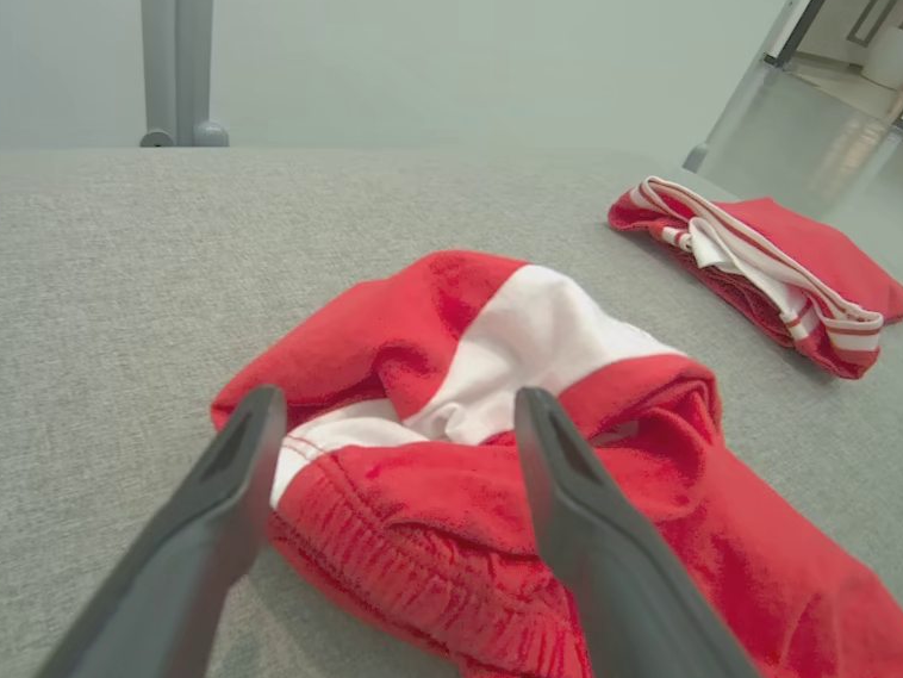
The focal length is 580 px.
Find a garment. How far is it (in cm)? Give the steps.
Position in the image: (788, 269)
Edge pixels: (652, 177), (879, 336)
Apparent size = sqrt((879 - 652)^2 + (336 - 177)^2) = 277 px
True size: about 15.5 cm
Distance = focal length * true size / apparent size = 580 * 15.5 / 277 = 32.5 cm
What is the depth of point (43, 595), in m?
0.149
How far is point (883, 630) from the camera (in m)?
0.158
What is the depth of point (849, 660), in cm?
15.4
